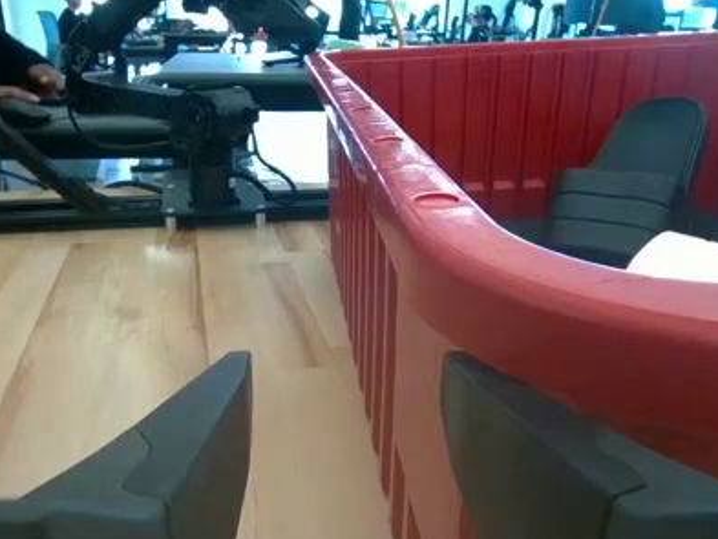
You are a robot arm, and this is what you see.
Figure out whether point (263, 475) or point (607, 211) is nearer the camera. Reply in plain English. Between point (607, 211) and point (263, 475), the lens is nearest to point (263, 475).
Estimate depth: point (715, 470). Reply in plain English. The distance from the camera to point (715, 470) is 9.9 cm.
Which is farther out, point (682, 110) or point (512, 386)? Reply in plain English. Between point (682, 110) and point (512, 386), the greater distance from the camera belongs to point (682, 110).
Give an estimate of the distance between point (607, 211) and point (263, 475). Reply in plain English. Point (607, 211) and point (263, 475) sit about 33.7 cm from each other.
